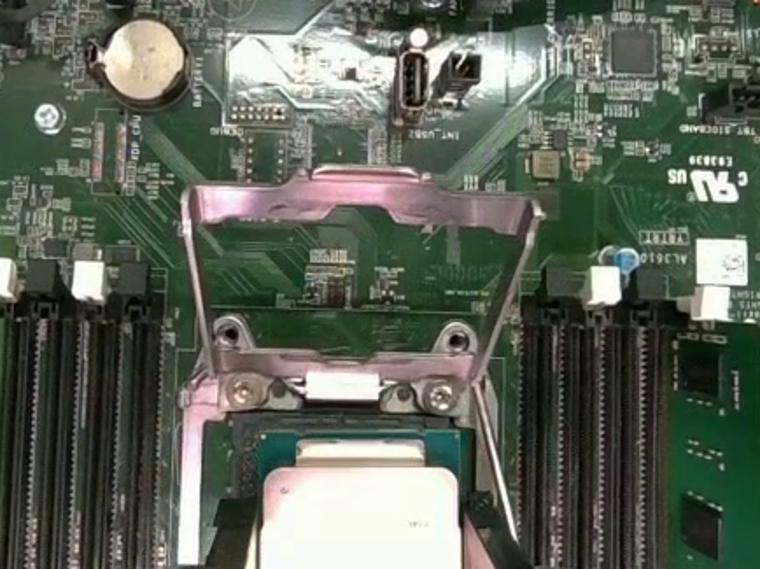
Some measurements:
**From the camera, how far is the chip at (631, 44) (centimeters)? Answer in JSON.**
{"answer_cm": 17.5}

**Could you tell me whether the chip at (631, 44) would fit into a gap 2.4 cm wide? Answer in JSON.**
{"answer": true}

